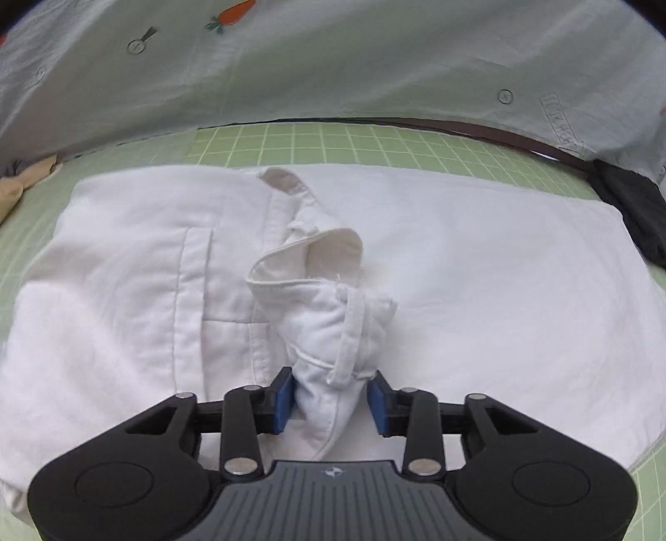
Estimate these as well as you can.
How far is pixel (466, 190) from me, looking through this camera?
Answer:
33.0 centimeters
I'd like the distance from the camera to pixel (153, 64).
Answer:
29.0 centimeters
Is it pixel (569, 310) or pixel (428, 356) that's closer to the camera?
Answer:
pixel (428, 356)
Kindly provide the distance between pixel (569, 310) and pixel (441, 278).
Answer:
12.9 centimeters
